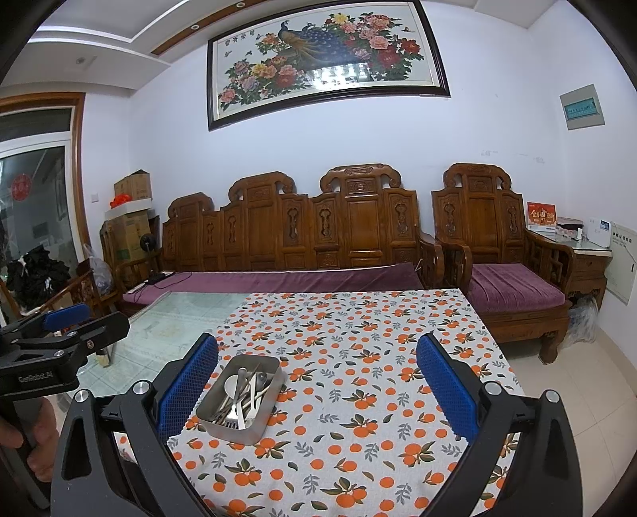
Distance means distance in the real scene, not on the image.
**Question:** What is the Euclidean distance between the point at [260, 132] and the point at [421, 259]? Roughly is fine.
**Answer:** 139 cm

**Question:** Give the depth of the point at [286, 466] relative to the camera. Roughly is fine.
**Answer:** 30 cm

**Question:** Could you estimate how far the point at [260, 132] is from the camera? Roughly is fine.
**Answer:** 155 cm

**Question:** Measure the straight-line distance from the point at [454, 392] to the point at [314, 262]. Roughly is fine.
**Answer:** 152 cm

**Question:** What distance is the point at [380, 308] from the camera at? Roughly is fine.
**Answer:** 78 cm

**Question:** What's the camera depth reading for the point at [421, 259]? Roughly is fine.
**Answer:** 128 cm

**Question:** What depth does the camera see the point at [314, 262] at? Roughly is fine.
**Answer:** 159 cm

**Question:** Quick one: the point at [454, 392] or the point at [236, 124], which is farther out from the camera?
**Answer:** the point at [236, 124]

